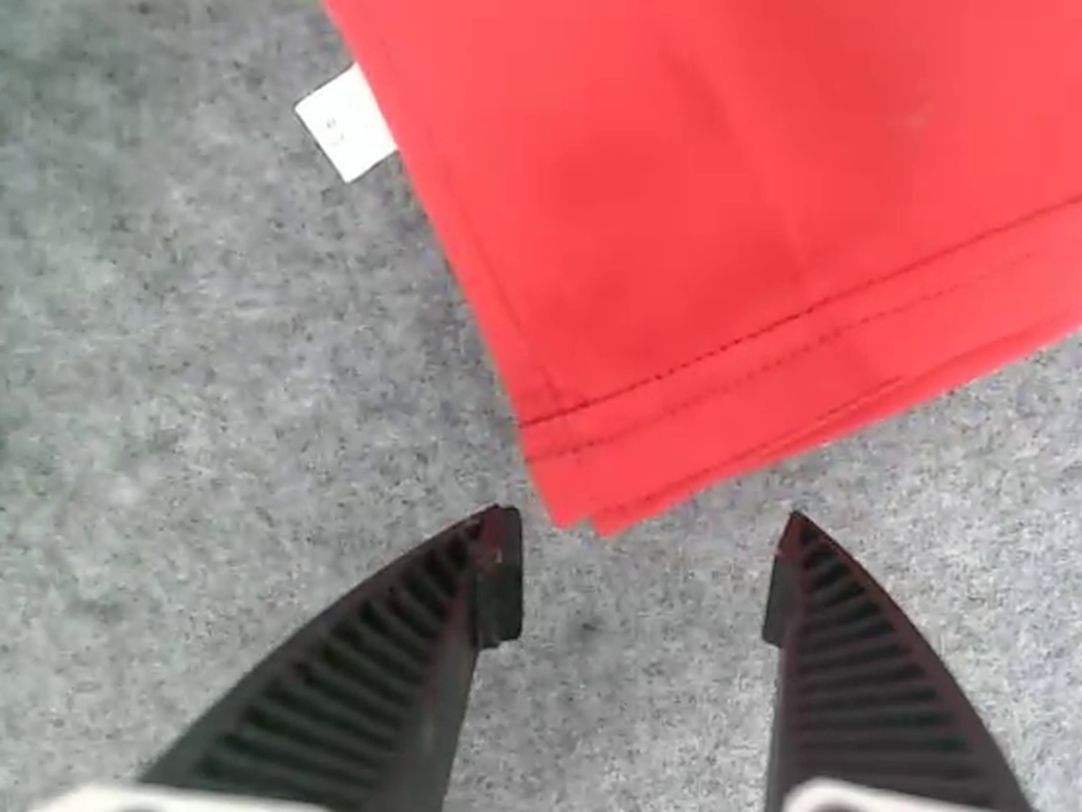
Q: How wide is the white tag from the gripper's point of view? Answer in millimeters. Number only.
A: 11
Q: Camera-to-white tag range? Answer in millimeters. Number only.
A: 139
